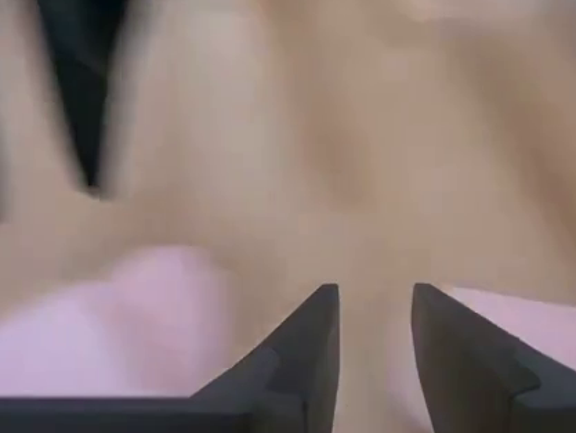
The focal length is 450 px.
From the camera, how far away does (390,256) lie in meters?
0.271

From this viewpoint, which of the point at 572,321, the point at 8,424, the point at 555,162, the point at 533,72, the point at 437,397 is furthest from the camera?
the point at 533,72

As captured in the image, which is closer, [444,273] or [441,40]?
[444,273]

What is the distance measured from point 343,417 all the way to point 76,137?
0.180m

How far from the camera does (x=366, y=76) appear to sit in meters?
0.353

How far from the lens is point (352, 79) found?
354 millimetres

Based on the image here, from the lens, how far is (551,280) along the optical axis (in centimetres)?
24.6

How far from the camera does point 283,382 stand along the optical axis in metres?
0.061

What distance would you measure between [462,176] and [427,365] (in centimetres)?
22.9

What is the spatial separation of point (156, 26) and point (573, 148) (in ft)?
1.199

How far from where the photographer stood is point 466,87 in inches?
13.07

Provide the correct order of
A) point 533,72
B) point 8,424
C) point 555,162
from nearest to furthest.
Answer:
point 8,424 < point 555,162 < point 533,72

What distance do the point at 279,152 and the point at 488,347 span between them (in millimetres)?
269

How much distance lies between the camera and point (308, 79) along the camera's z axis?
1.183 ft

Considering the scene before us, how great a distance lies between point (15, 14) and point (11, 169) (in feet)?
0.658

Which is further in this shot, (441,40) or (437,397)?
(441,40)

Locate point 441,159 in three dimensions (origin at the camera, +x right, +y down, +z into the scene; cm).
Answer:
(10.7, -3.9, 30.2)

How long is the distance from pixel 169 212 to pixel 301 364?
26.3cm

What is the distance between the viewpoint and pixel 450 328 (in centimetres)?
7.7

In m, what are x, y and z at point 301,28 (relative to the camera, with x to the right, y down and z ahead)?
(0.013, -0.164, 0.395)

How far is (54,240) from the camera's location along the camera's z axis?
12.52 inches

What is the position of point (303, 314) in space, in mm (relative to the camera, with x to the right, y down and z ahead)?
(3, 19, 86)

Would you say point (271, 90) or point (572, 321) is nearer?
point (572, 321)
